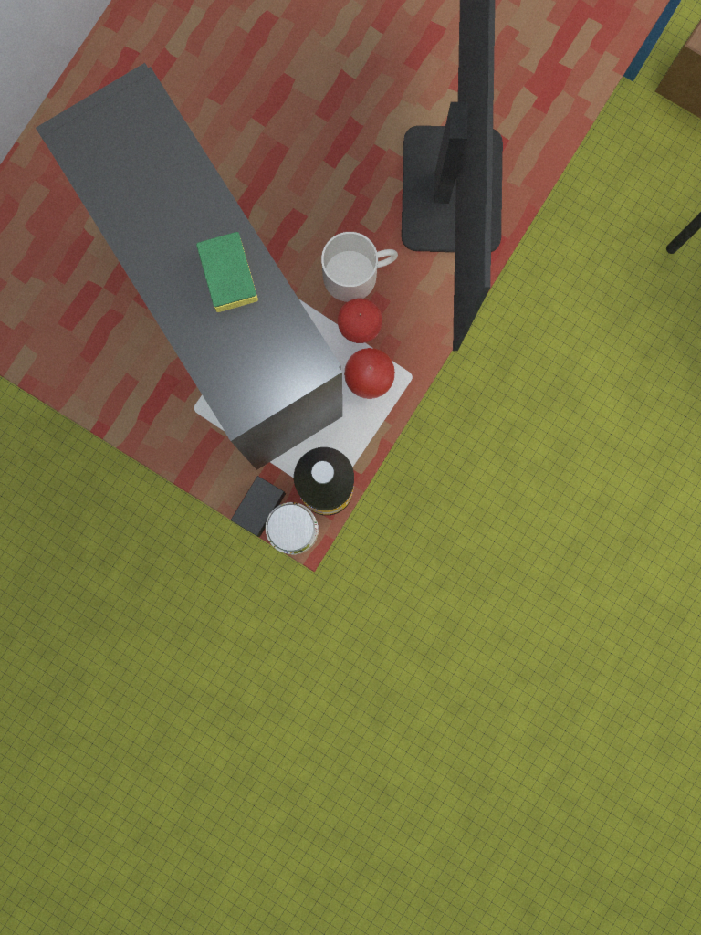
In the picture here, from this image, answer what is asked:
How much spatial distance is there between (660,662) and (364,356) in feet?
4.502

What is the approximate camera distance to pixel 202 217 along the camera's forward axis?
1377 mm

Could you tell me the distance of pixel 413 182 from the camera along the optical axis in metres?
1.784

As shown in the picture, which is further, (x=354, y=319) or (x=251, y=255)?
(x=354, y=319)

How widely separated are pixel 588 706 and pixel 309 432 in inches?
51.28

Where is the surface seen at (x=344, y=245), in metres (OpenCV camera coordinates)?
(-0.010, -0.371, 1.743)

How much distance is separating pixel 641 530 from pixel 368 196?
127.8cm

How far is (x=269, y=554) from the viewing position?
8.674 ft

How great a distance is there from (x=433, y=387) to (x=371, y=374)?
1.021 metres

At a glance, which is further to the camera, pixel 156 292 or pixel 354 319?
pixel 354 319

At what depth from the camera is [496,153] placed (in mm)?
1789

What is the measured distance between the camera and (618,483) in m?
2.665

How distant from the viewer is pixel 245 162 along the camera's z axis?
179.6 centimetres

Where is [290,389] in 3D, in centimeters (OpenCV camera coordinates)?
(-7.8, -10.1, 135.5)

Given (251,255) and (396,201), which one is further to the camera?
(396,201)

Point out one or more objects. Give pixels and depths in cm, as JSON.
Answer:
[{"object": "monitor", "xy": [464, 165], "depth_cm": 155.9}, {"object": "jar", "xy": [291, 528], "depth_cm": 163.1}]

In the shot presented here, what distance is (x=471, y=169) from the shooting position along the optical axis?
4.781 ft

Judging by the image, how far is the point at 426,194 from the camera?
1.782 m
